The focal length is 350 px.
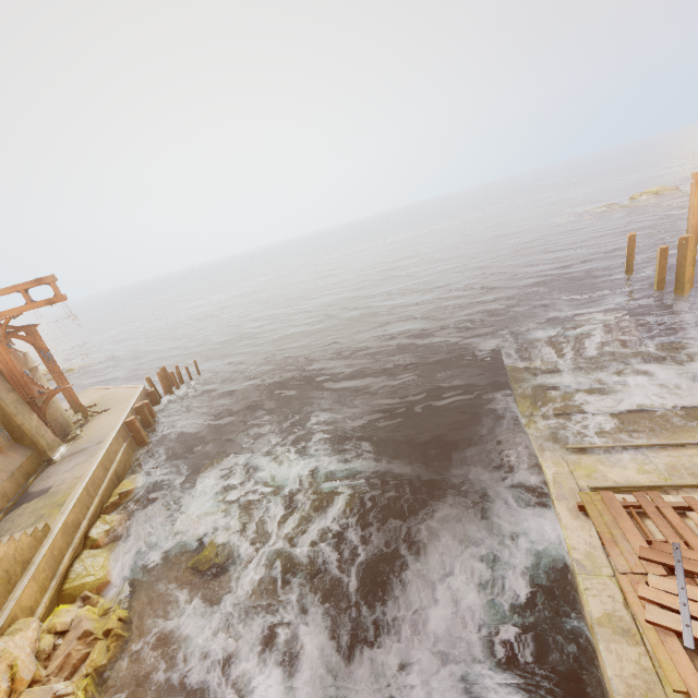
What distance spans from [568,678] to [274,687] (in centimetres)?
519

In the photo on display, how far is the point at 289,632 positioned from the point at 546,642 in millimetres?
5007

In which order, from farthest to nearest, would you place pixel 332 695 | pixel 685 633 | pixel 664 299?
pixel 664 299
pixel 332 695
pixel 685 633

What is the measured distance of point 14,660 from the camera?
6.63 metres

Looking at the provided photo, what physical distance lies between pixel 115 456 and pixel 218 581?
322 inches

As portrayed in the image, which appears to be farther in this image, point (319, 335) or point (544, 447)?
point (319, 335)

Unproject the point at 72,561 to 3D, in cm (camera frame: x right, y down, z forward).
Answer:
(-764, 586, 965)

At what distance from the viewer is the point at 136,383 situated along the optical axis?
29.9 m

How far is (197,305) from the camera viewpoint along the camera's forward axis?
70.9m

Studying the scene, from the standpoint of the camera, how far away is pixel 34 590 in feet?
26.7

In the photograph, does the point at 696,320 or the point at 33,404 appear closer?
the point at 33,404

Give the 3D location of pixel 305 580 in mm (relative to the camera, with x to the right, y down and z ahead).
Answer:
(-1027, 5525, 8320)

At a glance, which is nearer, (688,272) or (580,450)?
(580,450)

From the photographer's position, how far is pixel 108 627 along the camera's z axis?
309 inches

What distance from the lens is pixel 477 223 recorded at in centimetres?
7681

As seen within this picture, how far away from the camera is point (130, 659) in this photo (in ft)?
24.0

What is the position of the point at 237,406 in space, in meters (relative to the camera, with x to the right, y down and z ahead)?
(-6.41, 3.28, 20.02)

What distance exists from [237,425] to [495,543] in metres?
13.2

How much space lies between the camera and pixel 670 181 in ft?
189

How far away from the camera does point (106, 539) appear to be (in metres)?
10.6

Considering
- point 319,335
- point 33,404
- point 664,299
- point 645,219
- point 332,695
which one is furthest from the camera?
point 645,219

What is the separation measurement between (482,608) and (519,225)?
6120 cm

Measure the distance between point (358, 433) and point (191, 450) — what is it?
8.41 metres
